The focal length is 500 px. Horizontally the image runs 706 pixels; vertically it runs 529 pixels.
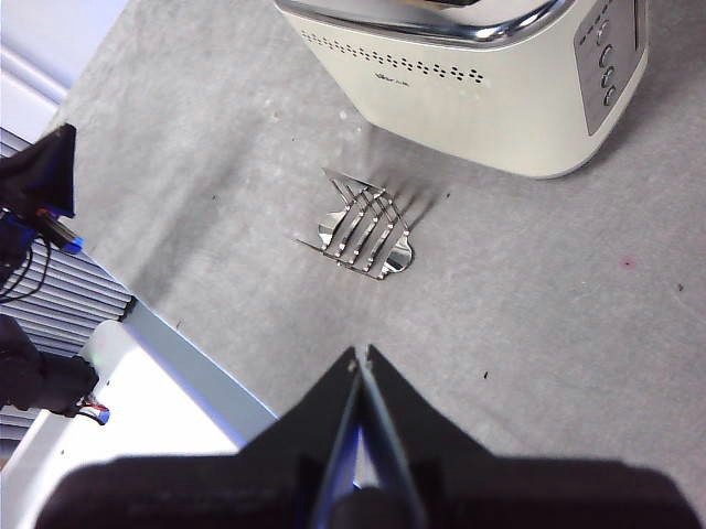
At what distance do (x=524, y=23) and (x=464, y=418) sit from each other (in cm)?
27.4

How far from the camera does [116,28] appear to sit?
87.2cm

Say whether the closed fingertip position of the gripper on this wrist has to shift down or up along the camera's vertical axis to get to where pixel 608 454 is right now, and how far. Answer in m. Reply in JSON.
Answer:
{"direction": "down", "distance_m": 0.098}

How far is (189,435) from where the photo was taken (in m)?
0.506

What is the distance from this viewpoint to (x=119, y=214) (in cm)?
68.2

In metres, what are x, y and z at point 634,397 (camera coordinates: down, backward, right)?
(0.091, -0.336, 0.184)

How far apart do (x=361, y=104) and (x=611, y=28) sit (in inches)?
8.71

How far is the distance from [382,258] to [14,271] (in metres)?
0.338

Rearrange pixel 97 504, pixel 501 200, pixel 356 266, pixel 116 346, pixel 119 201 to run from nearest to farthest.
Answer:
pixel 97 504 → pixel 501 200 → pixel 356 266 → pixel 116 346 → pixel 119 201

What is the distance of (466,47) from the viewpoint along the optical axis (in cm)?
28.7

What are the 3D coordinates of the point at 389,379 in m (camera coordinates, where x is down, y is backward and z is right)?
(0.025, -0.108, 0.006)

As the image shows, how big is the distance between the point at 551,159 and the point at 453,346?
0.164 meters

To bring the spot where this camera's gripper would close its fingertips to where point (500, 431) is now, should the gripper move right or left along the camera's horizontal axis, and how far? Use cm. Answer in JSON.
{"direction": "right", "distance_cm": 10.1}

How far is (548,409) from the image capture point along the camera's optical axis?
1.175 ft

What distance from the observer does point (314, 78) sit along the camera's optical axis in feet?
1.945

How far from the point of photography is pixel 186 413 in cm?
51.7

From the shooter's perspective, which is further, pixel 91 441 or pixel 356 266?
pixel 91 441

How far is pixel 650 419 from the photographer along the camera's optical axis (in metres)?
0.328

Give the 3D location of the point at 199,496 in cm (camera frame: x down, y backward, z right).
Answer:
(2.5, -5.3, -1.7)

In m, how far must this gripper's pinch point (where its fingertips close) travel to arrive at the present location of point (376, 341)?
0.319

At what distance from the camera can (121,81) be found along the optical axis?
800 millimetres

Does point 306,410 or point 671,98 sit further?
point 671,98

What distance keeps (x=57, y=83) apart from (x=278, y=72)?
35.29 inches

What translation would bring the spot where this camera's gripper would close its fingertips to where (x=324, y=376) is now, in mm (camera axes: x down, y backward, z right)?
(-5, 14, -9)

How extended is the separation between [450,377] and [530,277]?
0.102m

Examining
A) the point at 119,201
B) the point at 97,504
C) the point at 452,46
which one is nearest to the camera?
the point at 97,504

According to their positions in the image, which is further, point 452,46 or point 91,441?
point 91,441
